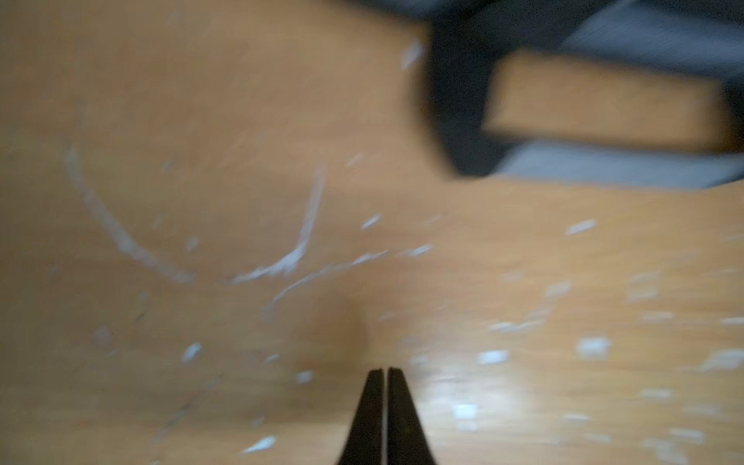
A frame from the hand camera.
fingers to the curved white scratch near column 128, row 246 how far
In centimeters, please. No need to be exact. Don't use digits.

Eleven centimetres

